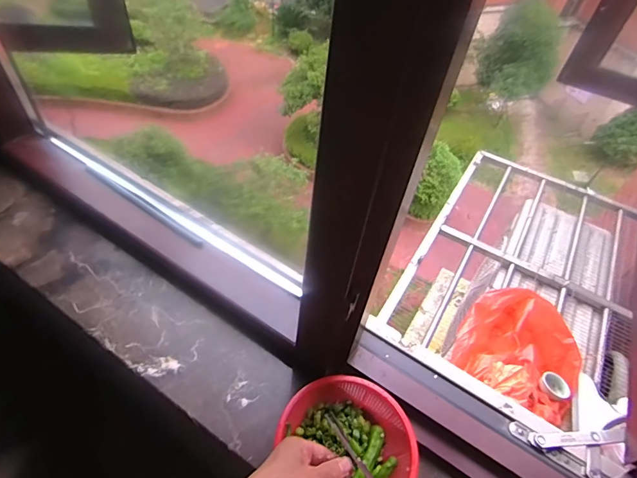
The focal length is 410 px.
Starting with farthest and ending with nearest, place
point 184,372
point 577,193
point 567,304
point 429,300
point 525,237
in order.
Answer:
point 429,300
point 577,193
point 525,237
point 567,304
point 184,372

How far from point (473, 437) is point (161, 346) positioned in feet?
1.51

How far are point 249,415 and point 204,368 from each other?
0.10m

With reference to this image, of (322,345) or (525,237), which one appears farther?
(525,237)

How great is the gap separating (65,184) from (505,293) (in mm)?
999

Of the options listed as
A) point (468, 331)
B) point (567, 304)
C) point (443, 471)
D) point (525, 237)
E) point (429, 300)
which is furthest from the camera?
point (429, 300)

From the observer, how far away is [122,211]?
736mm

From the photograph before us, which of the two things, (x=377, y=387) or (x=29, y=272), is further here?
(x=29, y=272)

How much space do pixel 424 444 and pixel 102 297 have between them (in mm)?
538

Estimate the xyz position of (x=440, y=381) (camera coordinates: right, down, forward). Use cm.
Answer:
(18.0, 21.1, 59.7)

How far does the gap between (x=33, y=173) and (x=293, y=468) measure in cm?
73.8

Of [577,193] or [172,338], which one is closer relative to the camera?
[172,338]

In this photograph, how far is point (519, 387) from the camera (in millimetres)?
780

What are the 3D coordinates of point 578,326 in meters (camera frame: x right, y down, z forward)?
(0.677, 0.228, 1.055)

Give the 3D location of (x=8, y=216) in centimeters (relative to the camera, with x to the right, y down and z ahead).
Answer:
(-56.7, -4.2, 74.0)

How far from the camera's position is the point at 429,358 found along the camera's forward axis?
71.5 centimetres

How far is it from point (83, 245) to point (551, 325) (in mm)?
1010

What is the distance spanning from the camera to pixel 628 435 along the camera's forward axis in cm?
55.6

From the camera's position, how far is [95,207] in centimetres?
74.0

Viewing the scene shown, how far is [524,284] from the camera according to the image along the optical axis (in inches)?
44.16

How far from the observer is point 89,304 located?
646mm

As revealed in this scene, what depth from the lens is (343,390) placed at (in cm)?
56.5

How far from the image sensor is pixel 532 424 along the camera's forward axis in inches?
25.62
